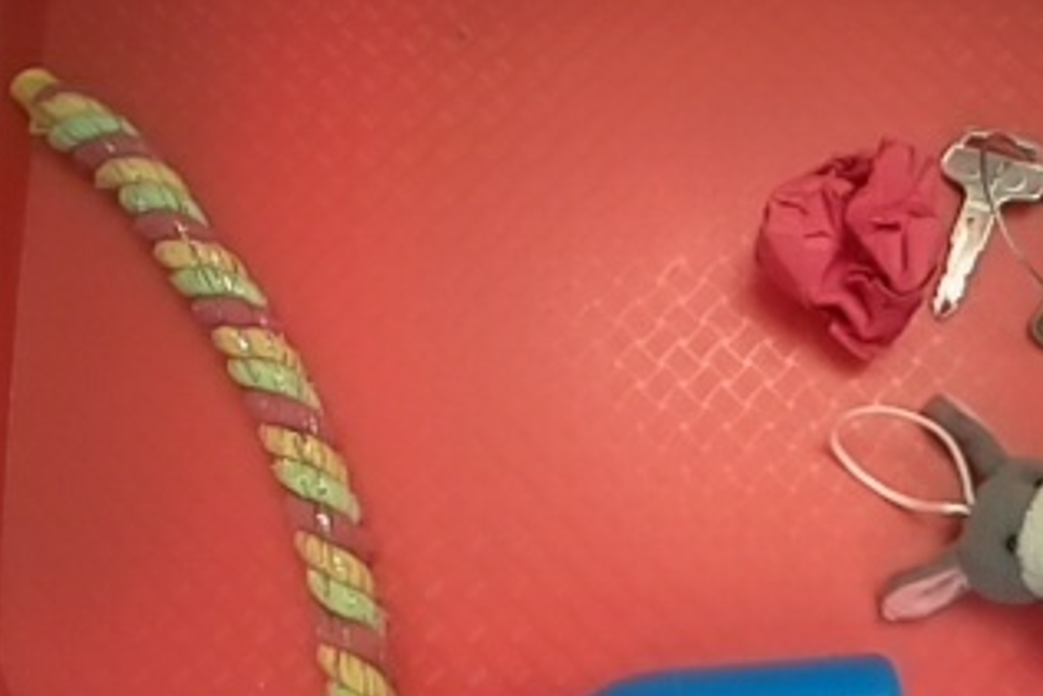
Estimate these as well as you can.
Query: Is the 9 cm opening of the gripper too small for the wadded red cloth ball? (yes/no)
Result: No.
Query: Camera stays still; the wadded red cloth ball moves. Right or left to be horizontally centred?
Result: left
